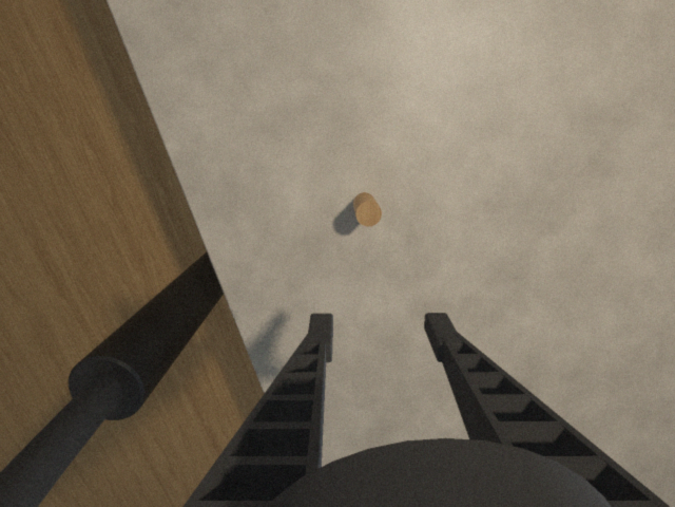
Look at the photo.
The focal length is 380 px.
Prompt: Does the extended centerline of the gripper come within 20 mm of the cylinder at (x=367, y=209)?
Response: yep

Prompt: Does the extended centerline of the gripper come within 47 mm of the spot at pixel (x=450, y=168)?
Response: nope

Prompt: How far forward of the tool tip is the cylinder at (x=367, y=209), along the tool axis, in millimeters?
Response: approximately 193 mm

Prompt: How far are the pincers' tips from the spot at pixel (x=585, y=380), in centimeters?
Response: approximately 43.9 cm

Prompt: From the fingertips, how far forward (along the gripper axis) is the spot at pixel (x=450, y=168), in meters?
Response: approximately 0.255 m

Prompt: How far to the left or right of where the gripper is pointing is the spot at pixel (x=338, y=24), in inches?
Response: left: 0.7 in

